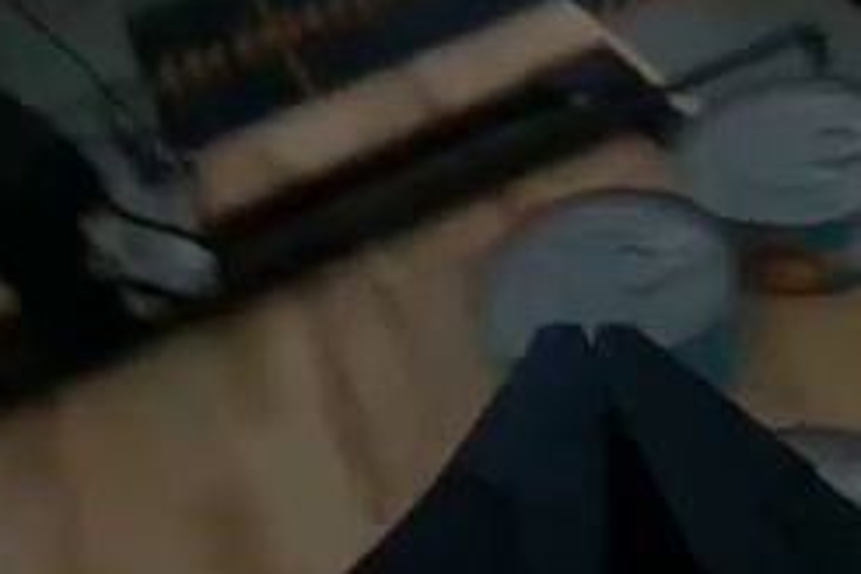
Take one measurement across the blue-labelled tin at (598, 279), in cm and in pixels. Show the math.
True size ≈ 8.6 cm
Opposite edges: (486, 267), (740, 295)
Size in the image = √((740 − 486)² + (295 − 267)²) = 256 px
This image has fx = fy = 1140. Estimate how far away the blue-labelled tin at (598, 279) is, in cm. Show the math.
Depth = focal length × true size / size in the image = 1140 × 8.6 / 256 = 38.3 cm
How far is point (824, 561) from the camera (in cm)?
6.2
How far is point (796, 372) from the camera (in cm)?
35.8
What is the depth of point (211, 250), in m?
0.709
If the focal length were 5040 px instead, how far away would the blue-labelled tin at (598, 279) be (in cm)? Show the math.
Depth = focal length × true size / size in the image = 5040 × 8.6 / 256 = 169.3 cm
